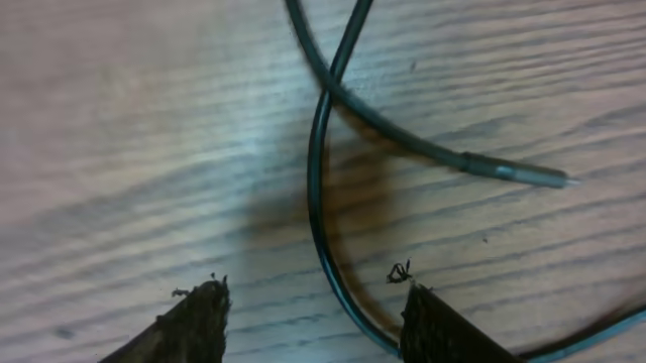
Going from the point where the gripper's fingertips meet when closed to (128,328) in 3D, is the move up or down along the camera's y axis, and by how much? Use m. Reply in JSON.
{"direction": "down", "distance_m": 0.024}

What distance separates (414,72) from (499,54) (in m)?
0.030

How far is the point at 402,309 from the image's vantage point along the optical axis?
125 mm

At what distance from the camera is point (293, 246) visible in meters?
0.124

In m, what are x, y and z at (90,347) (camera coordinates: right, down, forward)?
(-0.092, 0.067, 0.130)

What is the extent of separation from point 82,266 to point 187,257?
0.042 m

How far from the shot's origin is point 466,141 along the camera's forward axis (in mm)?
118

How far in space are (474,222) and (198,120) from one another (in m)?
0.109

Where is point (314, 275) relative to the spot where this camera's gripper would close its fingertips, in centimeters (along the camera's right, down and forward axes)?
(-0.2, 0.2, 3.0)

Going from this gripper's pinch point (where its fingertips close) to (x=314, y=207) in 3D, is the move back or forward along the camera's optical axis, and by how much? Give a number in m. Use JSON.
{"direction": "forward", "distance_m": 0.025}

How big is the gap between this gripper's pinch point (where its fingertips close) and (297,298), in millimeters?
34

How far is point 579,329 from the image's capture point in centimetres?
12.4

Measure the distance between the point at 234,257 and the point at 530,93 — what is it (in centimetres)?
12.4

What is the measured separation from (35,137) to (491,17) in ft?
0.566

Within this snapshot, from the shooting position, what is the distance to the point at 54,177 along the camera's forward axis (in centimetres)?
12.4

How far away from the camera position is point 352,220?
0.122m

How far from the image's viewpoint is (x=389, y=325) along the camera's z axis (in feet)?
0.412

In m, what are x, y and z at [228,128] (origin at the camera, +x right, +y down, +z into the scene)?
(-0.034, -0.019, 0.120)

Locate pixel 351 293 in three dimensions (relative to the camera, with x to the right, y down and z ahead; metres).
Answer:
(0.012, 0.043, 0.125)

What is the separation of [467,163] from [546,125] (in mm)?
32

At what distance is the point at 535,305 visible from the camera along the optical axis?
0.123 m

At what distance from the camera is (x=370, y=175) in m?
0.120
